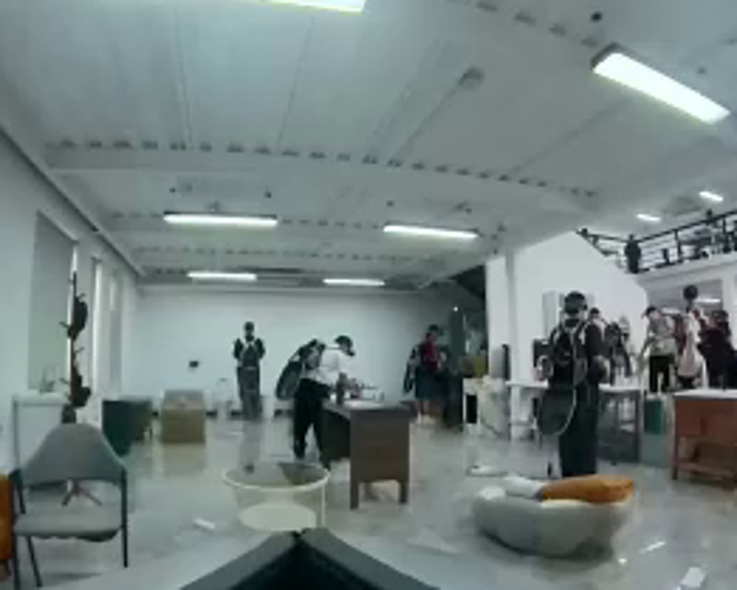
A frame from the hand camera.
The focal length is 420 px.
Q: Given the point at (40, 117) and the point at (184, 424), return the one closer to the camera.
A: point at (40, 117)
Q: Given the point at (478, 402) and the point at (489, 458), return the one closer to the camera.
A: point at (489, 458)
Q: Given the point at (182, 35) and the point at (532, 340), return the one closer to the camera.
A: point at (182, 35)
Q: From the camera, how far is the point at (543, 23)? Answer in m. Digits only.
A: 2.19
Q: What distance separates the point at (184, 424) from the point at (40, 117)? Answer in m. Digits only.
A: 4.11
